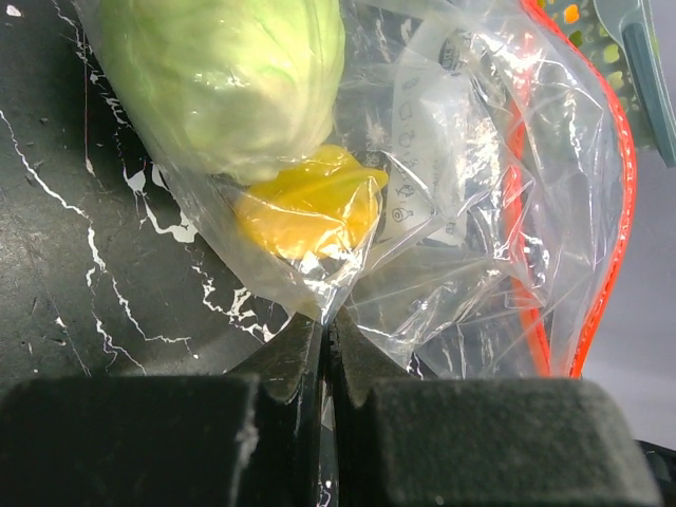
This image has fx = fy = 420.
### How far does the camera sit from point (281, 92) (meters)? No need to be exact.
0.14 m

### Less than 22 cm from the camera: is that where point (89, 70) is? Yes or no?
yes

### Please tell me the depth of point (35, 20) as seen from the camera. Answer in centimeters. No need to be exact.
16 cm

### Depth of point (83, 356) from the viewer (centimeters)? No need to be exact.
16 cm

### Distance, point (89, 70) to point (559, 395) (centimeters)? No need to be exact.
20 cm

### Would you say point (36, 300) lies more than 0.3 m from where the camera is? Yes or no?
no

